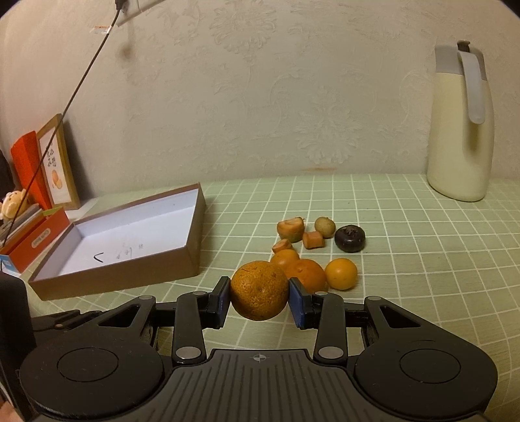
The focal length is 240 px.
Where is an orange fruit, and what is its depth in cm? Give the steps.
Pixel: (307, 271)
Endpoints: (291, 263), (327, 287)
Apparent size = √((327 - 291)² + (287 - 263)²) = 43 px
Actual size ≈ 4.3 cm
Distance from the camera = focal length × actual size / apparent size = 240 × 4.3 / 43 = 24.0 cm
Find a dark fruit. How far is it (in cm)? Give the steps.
Pixel: (349, 238)
Endpoints: (349, 224), (349, 252)
Apparent size = 252 - 224 = 28 px
Actual size ≈ 3.4 cm
Distance from the camera = focal length × actual size / apparent size = 240 × 3.4 / 28 = 29.1 cm
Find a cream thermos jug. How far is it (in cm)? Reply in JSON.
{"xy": [461, 142], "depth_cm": 27.0}
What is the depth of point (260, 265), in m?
0.13
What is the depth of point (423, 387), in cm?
3.7
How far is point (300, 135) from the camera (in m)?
0.48
